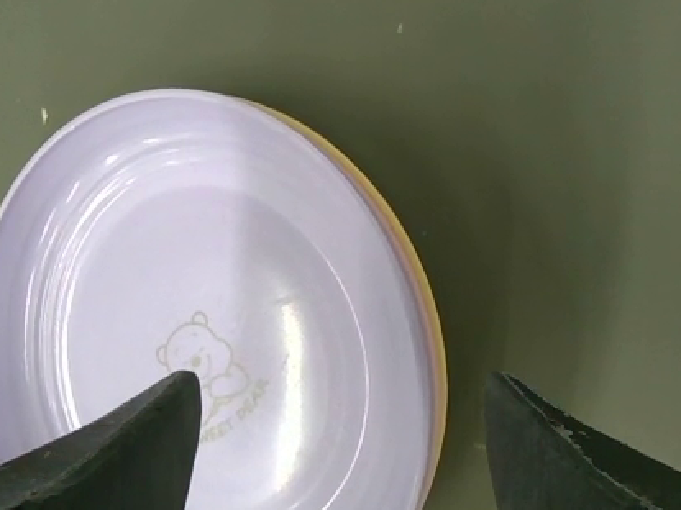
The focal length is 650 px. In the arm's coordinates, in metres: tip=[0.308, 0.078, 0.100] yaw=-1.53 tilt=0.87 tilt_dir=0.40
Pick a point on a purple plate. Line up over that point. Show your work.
Purple plate: pixel (143, 227)
Spot straight below the gripper: (399, 356)
Error right in the image ≈ -0.110 m
Error up in the image ≈ 0.038 m
Image right, in the arm's axes = (cos(yaw), sin(yaw)) = (cos(-1.53), sin(-1.53)) = (0.041, -0.999)
Image up, in the arm's axes = (-sin(yaw), cos(yaw)) = (0.999, 0.041)
Move = error right * image right + error up * image up = -0.110 * (0.041, -0.999) + 0.038 * (0.999, 0.041) = (0.033, 0.111) m
Goal = tip + move = (0.308, 0.078) + (0.033, 0.111) = (0.341, 0.189) m
Distance to move = sqrt(0.033^2 + 0.111^2) = 0.116 m
Lined up to begin with (within 0.02 m)? 0.116 >= 0.02, so no
